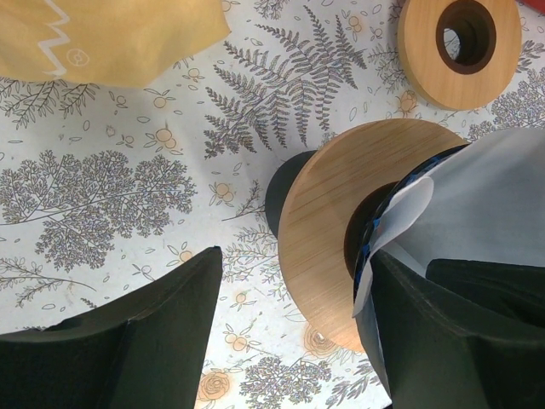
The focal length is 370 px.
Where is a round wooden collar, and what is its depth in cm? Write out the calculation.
Pixel: (368, 158)
Opposite edges: (304, 314), (401, 119)
Apparent size = √((401 - 304)² + (314 - 119)²) = 218 px
True size ≈ 10.2 cm
Depth = focal length · true size / apparent size = 370 · 10.2 / 218 = 17.3 cm
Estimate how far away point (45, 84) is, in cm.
24.9
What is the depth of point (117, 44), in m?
0.21
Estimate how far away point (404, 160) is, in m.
0.17
